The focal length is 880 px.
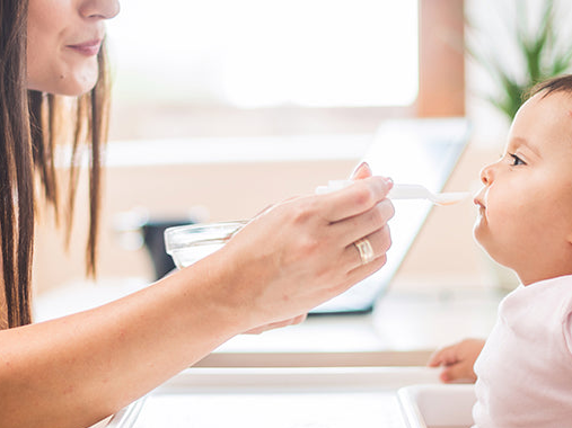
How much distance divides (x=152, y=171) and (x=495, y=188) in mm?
1415

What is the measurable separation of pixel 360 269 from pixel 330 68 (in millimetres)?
1819

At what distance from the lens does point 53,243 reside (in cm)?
218

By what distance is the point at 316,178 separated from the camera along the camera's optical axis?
2169 millimetres

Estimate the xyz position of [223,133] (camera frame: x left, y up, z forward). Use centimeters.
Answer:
(18, 23, 254)

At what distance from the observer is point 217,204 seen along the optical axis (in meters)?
2.19

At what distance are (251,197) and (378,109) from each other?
20.7 inches

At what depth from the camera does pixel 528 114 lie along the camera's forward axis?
899mm

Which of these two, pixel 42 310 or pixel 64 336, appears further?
pixel 42 310

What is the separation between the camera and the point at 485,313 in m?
1.51

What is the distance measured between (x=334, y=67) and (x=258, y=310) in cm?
188

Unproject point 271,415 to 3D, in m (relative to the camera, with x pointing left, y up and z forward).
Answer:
(0.01, -0.18, 0.81)

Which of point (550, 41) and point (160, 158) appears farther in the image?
point (160, 158)

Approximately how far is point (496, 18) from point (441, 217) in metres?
0.50

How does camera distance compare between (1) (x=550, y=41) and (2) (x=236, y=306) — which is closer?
(2) (x=236, y=306)

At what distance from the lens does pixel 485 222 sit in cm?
91

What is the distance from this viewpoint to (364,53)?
8.11 feet

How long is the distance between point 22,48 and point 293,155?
1.45m

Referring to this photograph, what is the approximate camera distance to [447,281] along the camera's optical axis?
1985 millimetres

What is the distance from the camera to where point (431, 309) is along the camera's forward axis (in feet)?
5.16

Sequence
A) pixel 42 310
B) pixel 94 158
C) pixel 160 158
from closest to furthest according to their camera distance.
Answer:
pixel 94 158 < pixel 42 310 < pixel 160 158

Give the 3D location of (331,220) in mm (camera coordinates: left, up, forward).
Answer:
(-34, -5, 685)

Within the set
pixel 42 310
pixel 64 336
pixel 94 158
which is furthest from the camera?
pixel 42 310
